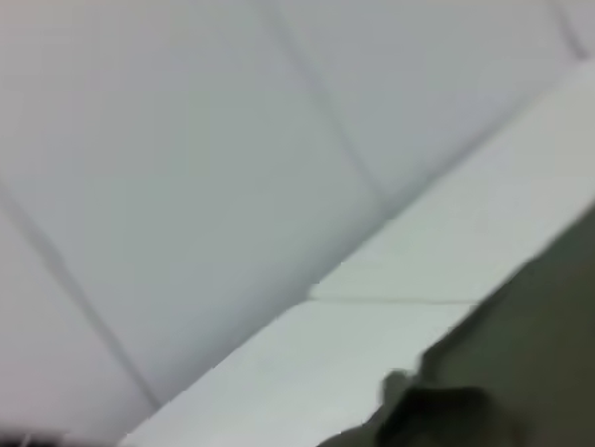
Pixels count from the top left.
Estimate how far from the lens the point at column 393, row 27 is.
About 42.6 inches.
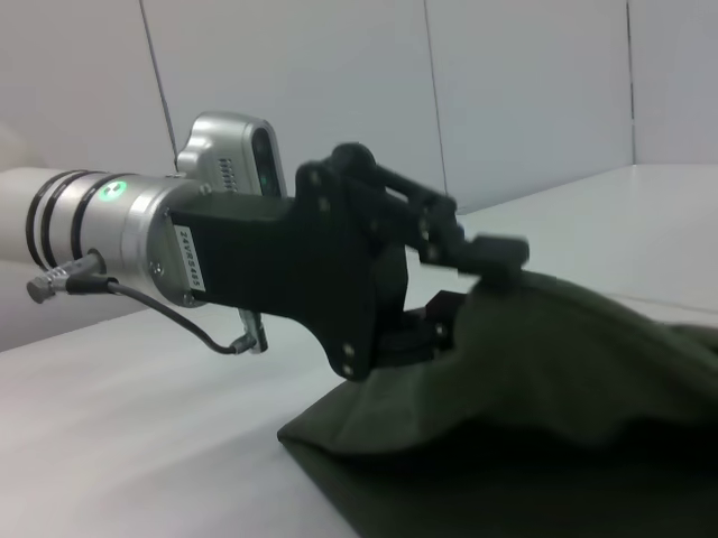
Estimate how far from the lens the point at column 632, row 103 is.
About 47.2 inches.
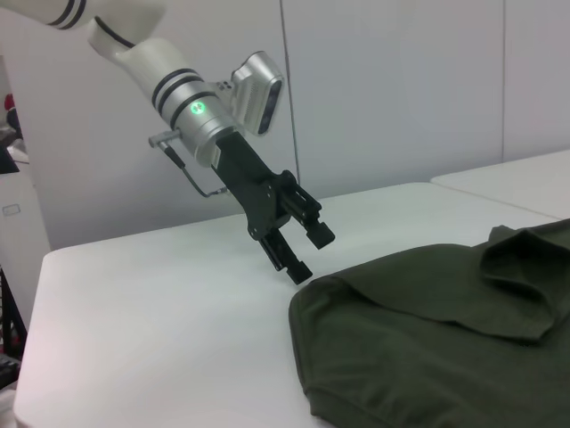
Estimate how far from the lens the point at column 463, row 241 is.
About 24.3 inches.
